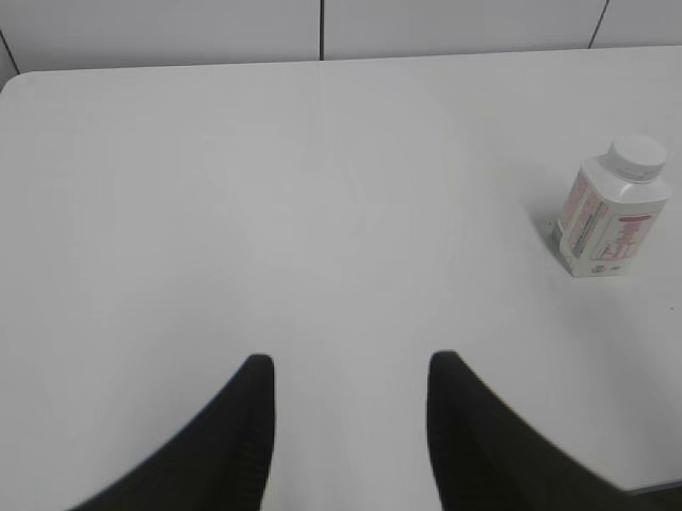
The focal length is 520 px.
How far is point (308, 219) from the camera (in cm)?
46.4
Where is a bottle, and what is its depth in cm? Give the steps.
Pixel: (607, 224)
Endpoints: (571, 272), (651, 138)
Size in pixels = sqrt((651 - 571)^2 + (272 - 138)^2) = 156 px
Actual size ≈ 11.5 cm
Distance from the camera = focal length * actual size / size in pixels = 520 * 11.5 / 156 = 38.3 cm
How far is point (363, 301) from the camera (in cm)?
40.3
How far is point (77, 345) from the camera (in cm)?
37.8
